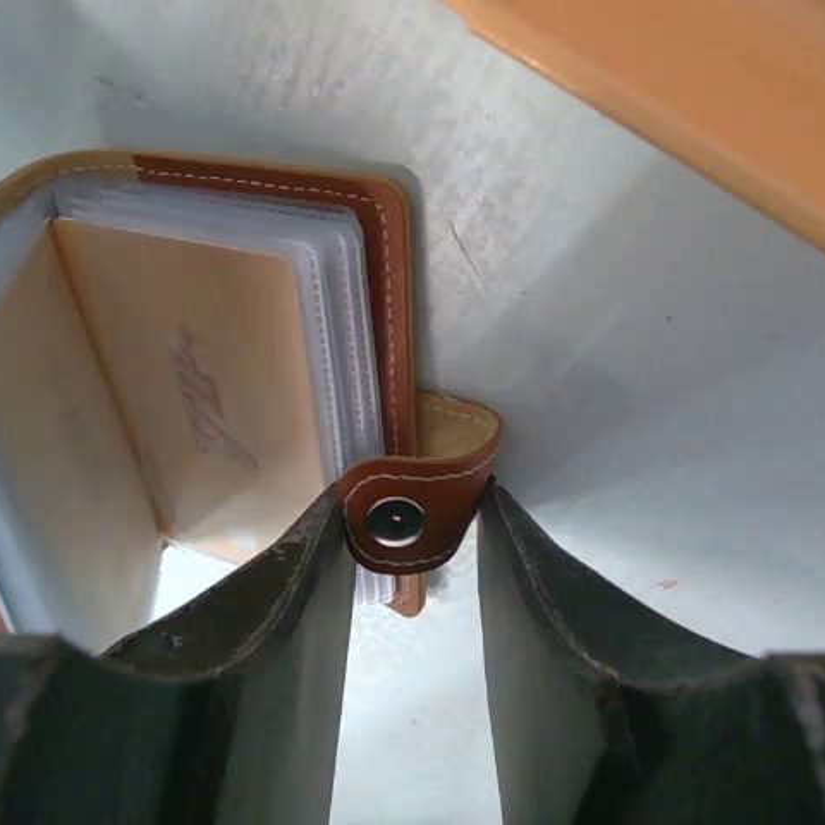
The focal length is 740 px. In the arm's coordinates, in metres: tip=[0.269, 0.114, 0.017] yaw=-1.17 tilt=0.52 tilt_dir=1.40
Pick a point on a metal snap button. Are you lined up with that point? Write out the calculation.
Metal snap button: at (392, 516)
Going straight down, the gripper lands at: (414, 496)
Error right in the image ≈ 0.003 m
Error up in the image ≈ 0.006 m (measured in the arm's xy plane; from this camera angle, the point appears below the landing spot)
Image right, in the arm's axes = (cos(yaw), sin(yaw)) = (cos(-1.17), sin(-1.17)) = (0.390, -0.921)
Image up, in the arm's axes = (-sin(yaw), cos(yaw)) = (0.921, 0.390)
Move = error right × image right + error up × image up = 0.003 × (0.390, -0.921) + 0.006 × (0.921, 0.390) = (0.007, 0.000) m
New position = tip + move = (0.269, 0.114) + (0.007, 0.000) = (0.276, 0.114) m
Distance to move = √(0.007² + 0.000²) = 0.007 m
Lined up (within 0.02 m)? 0.007 < 0.02, so yes
